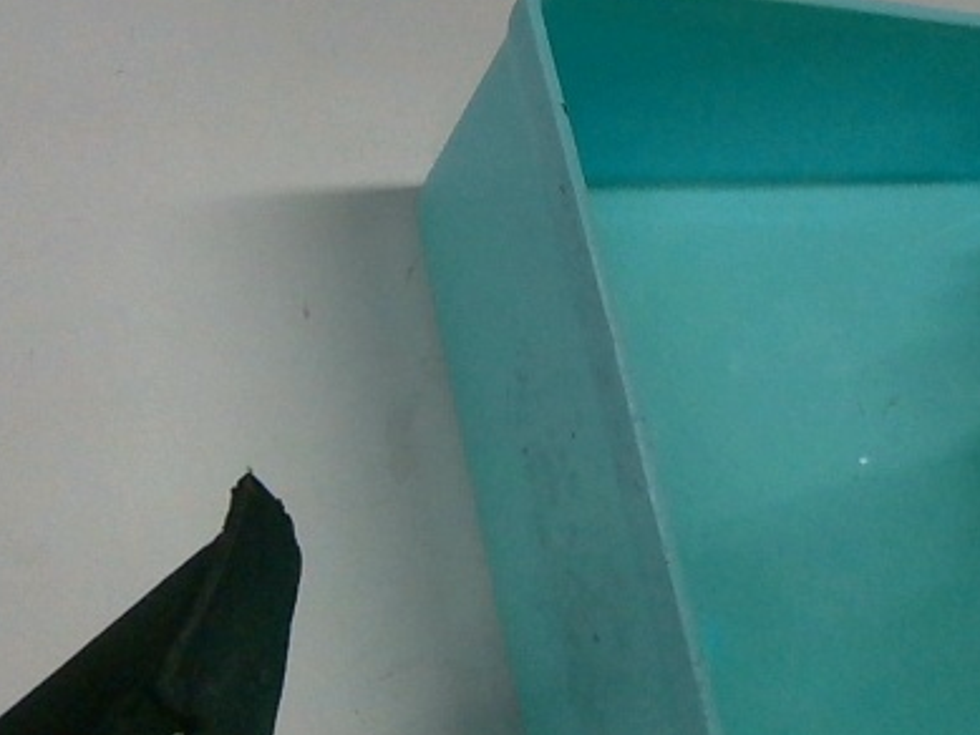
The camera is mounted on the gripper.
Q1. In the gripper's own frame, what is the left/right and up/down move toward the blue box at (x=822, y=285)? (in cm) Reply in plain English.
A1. It's 5.9 centimetres to the right and 11.4 centimetres down in the gripper's frame.

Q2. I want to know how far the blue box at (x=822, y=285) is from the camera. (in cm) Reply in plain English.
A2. Estimated at 37.6 centimetres.

